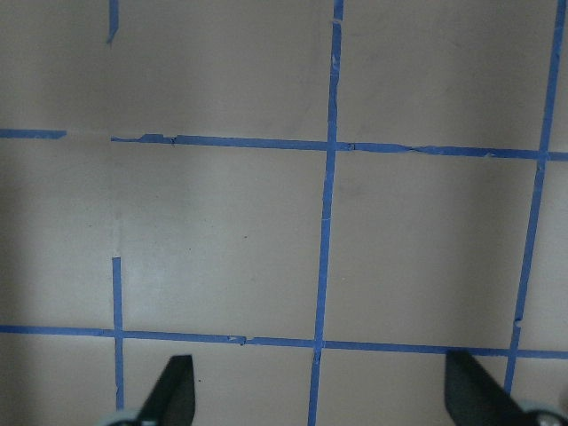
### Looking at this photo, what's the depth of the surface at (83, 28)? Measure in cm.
Around 44.3 centimetres.

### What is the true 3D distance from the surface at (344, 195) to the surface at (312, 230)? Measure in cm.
Around 5.4 centimetres.

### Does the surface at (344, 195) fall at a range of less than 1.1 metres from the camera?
Yes.

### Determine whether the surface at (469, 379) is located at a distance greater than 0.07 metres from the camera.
Yes.

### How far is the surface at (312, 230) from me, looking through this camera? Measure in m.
Around 0.477 metres.

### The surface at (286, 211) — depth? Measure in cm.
Around 47.4 centimetres.

